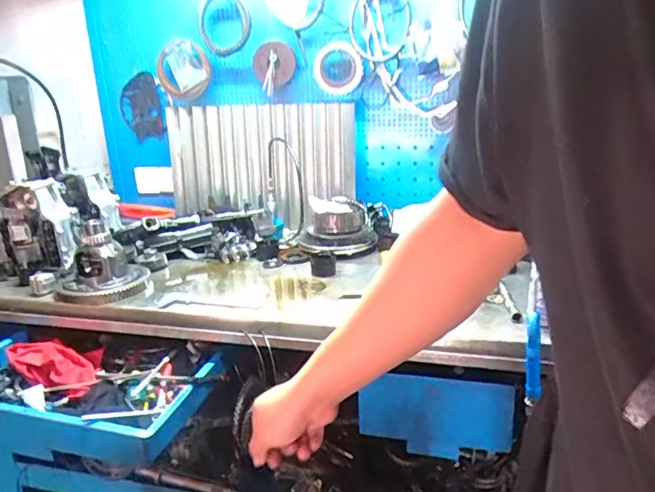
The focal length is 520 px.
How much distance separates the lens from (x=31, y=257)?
1.363 meters

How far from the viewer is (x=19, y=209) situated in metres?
1.324

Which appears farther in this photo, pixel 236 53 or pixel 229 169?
pixel 229 169

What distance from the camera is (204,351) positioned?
1212 millimetres

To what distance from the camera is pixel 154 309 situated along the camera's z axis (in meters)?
1.159

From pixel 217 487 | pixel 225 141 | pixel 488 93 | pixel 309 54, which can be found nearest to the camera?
pixel 488 93

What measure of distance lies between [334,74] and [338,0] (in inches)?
7.61

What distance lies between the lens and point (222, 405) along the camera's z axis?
144.2 centimetres

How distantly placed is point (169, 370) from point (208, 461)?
20.14 inches

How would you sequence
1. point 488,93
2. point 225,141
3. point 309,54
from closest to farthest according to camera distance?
point 488,93 < point 309,54 < point 225,141

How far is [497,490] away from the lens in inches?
48.15

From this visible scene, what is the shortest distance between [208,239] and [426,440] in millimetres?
814

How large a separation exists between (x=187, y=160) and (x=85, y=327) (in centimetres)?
68.9

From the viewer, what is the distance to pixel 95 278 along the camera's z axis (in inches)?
47.99

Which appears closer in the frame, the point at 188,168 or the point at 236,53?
the point at 236,53

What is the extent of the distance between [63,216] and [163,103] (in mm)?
434

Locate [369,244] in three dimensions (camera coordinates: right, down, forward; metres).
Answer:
(0.114, -0.003, 1.435)

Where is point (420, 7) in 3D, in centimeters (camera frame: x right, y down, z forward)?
(23.3, -59.8, 131.5)

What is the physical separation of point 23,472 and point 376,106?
53.87 inches

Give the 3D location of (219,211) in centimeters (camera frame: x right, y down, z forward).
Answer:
(-33.4, -10.7, 162.7)

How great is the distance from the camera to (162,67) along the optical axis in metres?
1.393

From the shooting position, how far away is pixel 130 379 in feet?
3.485

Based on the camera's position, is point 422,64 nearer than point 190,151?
Yes
